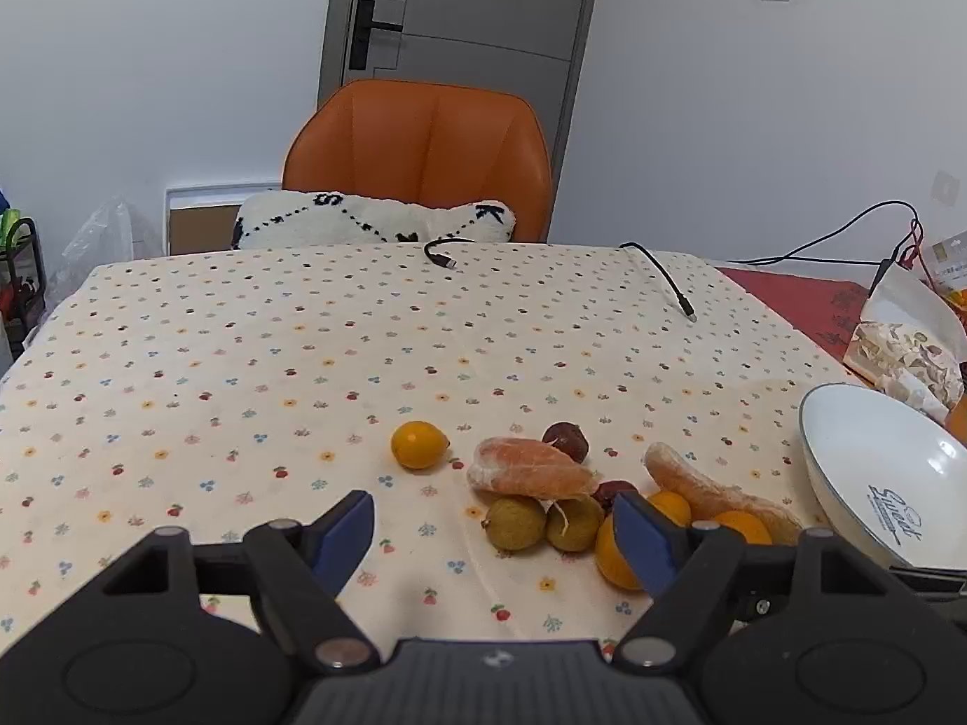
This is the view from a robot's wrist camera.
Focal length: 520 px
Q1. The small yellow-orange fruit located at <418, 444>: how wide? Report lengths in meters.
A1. 0.027 m

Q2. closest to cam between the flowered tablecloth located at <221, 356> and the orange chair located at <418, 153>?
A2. the flowered tablecloth

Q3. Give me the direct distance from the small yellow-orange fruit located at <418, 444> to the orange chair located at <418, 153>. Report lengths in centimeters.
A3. 78.2 cm

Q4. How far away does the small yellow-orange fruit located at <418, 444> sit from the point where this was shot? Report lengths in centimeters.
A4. 24.4 cm

